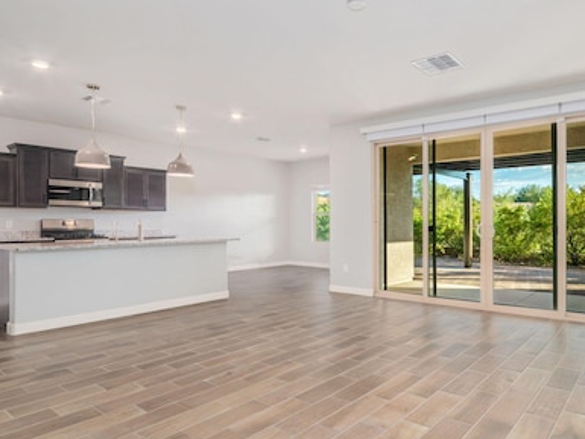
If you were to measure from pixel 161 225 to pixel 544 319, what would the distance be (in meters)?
6.99

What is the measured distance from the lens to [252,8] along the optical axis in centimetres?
324

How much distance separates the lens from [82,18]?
3508 millimetres

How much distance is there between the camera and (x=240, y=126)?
7.22m

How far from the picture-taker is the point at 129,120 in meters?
6.93

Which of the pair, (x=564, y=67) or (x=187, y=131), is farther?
(x=187, y=131)

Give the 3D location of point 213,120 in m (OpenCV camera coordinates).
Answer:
(-1.23, -1.57, 6.84)

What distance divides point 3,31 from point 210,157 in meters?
6.03

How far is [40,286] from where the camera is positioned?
4.74 m

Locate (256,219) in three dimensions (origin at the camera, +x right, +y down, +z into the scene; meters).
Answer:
(-0.87, 0.00, 10.73)

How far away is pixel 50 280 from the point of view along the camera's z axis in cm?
483

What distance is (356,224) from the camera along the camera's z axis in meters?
6.65

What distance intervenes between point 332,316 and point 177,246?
238cm

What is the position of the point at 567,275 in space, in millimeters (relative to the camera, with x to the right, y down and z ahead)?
(3253, 663, 4793)

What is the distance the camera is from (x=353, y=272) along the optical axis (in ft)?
21.9

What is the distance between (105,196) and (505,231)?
638 centimetres

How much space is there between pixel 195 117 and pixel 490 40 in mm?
4432

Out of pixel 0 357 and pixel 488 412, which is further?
pixel 0 357

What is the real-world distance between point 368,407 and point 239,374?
1080 mm

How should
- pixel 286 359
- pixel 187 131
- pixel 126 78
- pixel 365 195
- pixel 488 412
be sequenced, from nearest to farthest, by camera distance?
pixel 488 412
pixel 286 359
pixel 126 78
pixel 365 195
pixel 187 131

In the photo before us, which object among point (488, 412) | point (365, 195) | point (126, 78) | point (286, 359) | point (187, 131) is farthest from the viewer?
point (187, 131)

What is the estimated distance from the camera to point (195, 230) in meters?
9.49

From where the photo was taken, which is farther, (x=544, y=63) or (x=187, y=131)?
(x=187, y=131)
